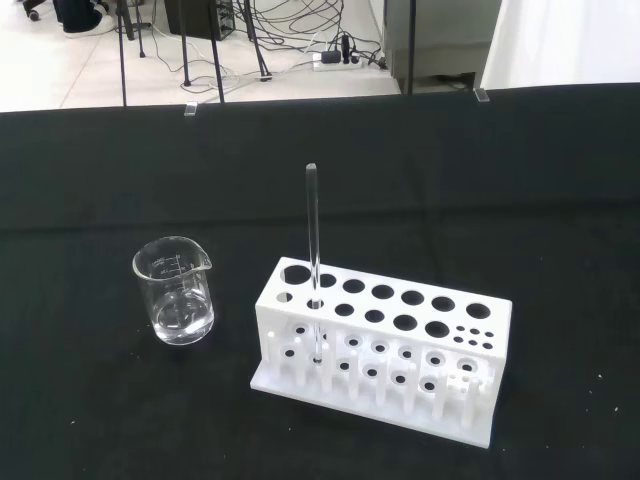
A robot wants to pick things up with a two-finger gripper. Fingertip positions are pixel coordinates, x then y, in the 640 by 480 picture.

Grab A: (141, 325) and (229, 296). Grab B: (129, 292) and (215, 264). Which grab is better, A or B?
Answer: B

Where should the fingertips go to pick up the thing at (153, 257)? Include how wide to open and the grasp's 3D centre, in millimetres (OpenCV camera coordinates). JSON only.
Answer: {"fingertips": [[129, 290], [218, 267]], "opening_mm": 90, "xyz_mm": [-151, 38, 626]}

